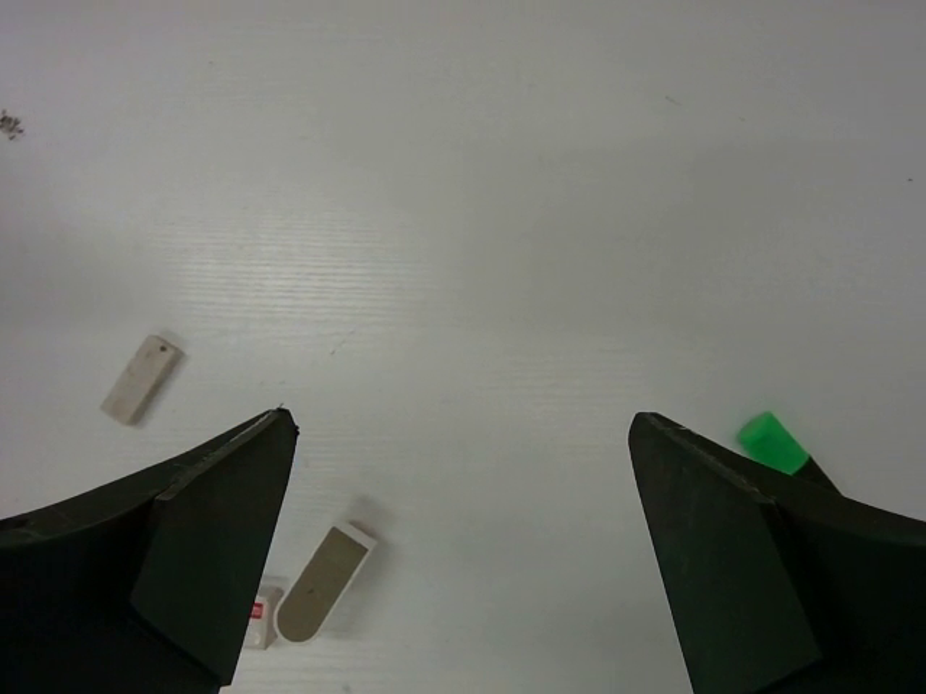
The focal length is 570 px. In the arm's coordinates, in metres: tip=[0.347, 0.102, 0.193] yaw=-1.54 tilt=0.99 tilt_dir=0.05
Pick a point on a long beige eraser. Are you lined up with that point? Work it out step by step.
Long beige eraser: pixel (155, 357)
Going straight down, the gripper lands at: (473, 422)
Offset right in the image ≈ -0.191 m
Offset up in the image ≈ 0.039 m
Image right, in the arm's axes = (cos(yaw), sin(yaw)) = (cos(-1.54), sin(-1.54)) = (0.031, -1.000)
Image up, in the arm's axes = (-sin(yaw), cos(yaw)) = (1.000, 0.031)
Move = offset right · image right + offset up · image up = -0.191 · (0.031, -1.000) + 0.039 · (1.000, 0.031) = (0.033, 0.192) m
Target = tip + move = (0.347, 0.102) + (0.033, 0.192) = (0.380, 0.294) m
Length of the move = √(0.033² + 0.192²) = 0.195 m
Lined up (within 0.02 m)? 0.195 ≥ 0.02, so no
